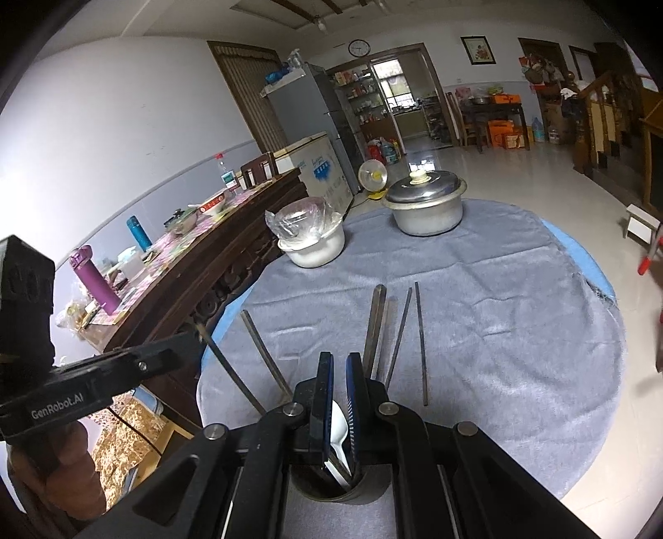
[request] Is it more than 30 cm from the camera to the spot at (327, 246)? Write 1 for yes and 0 for no.
[reply] 1
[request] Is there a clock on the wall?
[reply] Yes, there is.
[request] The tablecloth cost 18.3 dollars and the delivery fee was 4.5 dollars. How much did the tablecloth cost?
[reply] 18.3 dollars
[request] How far is the cup near (327, 489) from where the picture was taken?
[reply] 20.1 cm.
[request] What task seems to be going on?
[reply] A hand-held gripper seems to be picking up or placing utensils in a holder on the table.
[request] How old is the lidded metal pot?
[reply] The photo can't show how old the pot is.
[request] Given the spot at (345, 133) and the spot at (467, 301), return the one closer to the camera.
[reply] The spot at (467, 301).
[request] How much distance separates the camera from the spot at (348, 301)?
[reply] 50.6 cm.
